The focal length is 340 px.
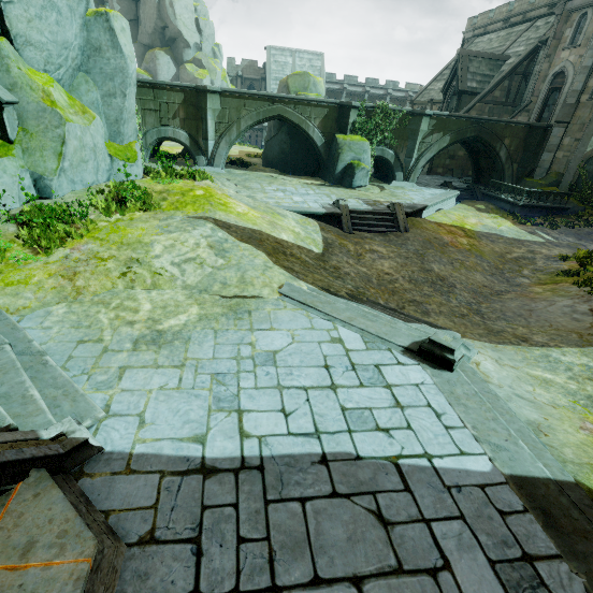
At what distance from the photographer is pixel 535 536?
12.6 feet

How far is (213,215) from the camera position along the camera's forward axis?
1105 centimetres

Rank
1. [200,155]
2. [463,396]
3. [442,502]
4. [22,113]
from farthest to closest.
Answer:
[200,155]
[22,113]
[463,396]
[442,502]

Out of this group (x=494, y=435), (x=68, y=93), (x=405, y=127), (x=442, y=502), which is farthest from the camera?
(x=405, y=127)

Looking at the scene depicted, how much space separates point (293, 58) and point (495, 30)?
26163 millimetres

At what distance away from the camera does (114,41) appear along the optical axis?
39.3 ft

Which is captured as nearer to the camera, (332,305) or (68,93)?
(332,305)

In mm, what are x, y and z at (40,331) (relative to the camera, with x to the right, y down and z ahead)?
(-4670, 638, 6050)

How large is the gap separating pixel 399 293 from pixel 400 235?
624 centimetres

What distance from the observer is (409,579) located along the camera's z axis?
332cm

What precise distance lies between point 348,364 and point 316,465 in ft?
7.33

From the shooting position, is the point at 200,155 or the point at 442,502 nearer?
the point at 442,502

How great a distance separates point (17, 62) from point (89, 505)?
12403mm

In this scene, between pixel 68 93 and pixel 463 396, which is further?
pixel 68 93

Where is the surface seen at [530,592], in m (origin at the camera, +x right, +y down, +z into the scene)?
(2.27, 2.88, 3.36)

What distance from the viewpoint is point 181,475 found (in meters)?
3.96

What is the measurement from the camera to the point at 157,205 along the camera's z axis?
1104cm

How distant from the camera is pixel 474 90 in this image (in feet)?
106

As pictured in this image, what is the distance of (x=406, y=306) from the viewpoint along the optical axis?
10.8 meters

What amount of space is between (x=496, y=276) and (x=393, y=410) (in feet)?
42.3

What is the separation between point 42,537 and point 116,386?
91.5 inches

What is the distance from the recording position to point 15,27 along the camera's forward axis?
32.3 feet

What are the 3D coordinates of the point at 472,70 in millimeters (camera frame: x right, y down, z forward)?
(15746, -20327, 32264)
